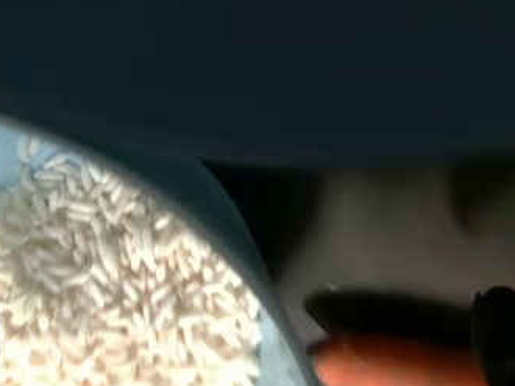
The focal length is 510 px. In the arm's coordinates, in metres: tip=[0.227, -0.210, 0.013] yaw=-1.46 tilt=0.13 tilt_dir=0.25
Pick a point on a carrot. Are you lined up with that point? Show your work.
Carrot: pixel (412, 380)
Going straight down, the gripper lands at: (230, 293)
Gap right in the image ≈ 0.039 m
Gap up in the image ≈ -0.021 m
Image right, in the arm's axes = (cos(yaw), sin(yaw)) = (cos(-1.46), sin(-1.46)) = (0.111, -0.994)
Image up, in the arm's axes = (-sin(yaw), cos(yaw)) = (0.994, 0.111)
Move = gap right × image right + gap up × image up = 0.039 × (0.111, -0.994) + (-0.021) × (0.994, 0.111) = (-0.017, -0.041) m
Target = tip + move = (0.227, -0.210) + (-0.017, -0.041) = (0.210, -0.251) m
Distance to move = √((-0.017)² + (-0.041)²) = 0.044 m
Lined up (within 0.02 m)? 0.044 ≥ 0.02, so no
